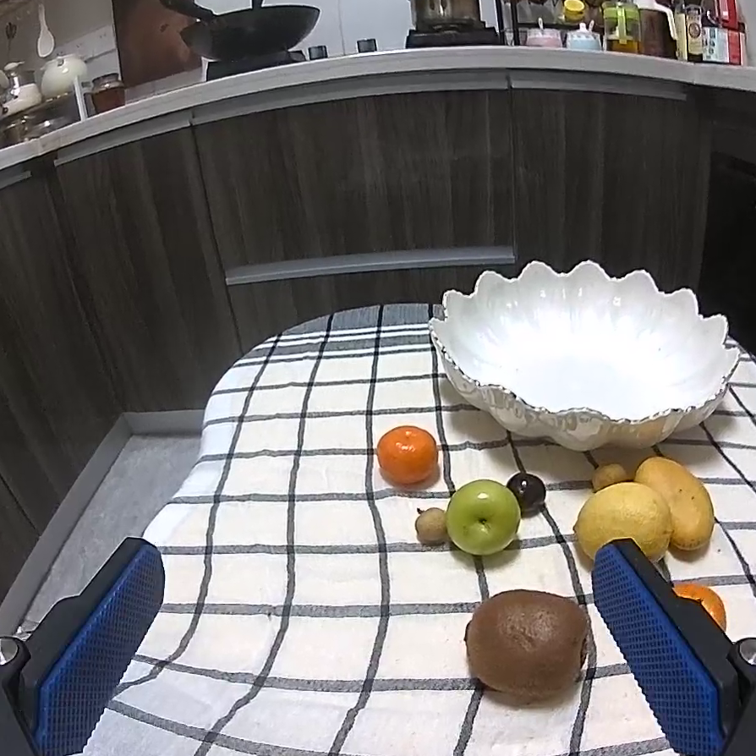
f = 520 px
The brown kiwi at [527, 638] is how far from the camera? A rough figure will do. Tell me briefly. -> It's roughly 9 in from the lens.
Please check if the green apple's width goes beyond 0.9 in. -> yep
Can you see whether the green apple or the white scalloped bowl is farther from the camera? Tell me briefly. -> The white scalloped bowl is the farther one.
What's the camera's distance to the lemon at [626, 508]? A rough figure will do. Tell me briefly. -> Somewhere near 11 in.
